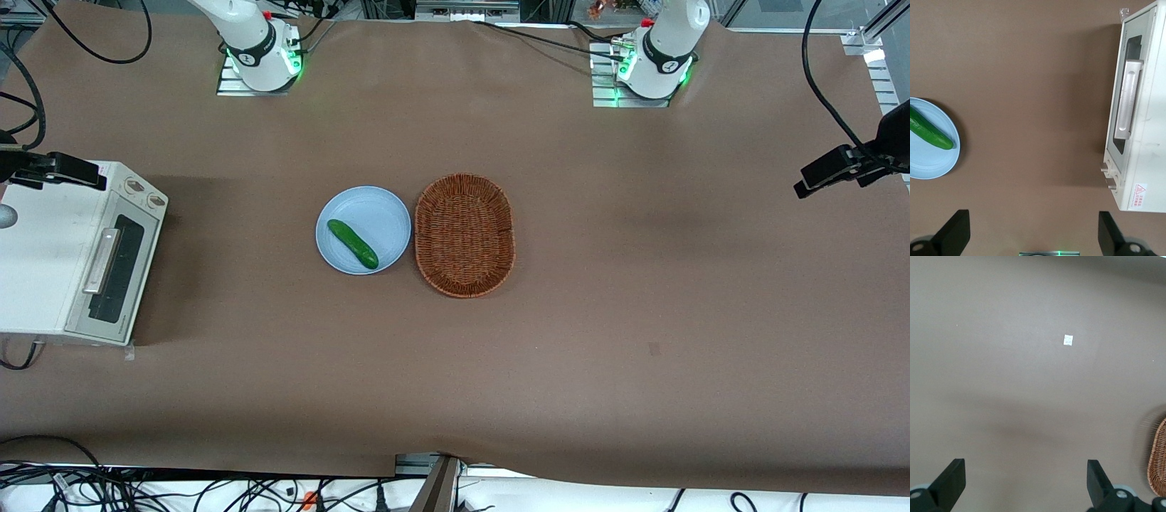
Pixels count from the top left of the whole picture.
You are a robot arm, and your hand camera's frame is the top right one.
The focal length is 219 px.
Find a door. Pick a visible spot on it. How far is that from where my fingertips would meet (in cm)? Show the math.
Where the fingertips would meet: at (1038, 211), depth ≈ 15.5 cm
Door: at (1118, 130), depth ≈ 38.3 cm
Forward = object depth - fingertip depth = 38.3 - 15.5 = 22.8 cm
Right of the fingertips ≈ 12.7 cm
Down from the fingertips ≈ -6.3 cm
Straight-line distance = sqrt(forward^2 + right^2 + down^2) = sqrt(22.8^2 + 12.7^2 + (-6.3)^2) = 26.8 cm
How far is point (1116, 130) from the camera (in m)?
0.384
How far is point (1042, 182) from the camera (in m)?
0.633
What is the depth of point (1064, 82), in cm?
53.7
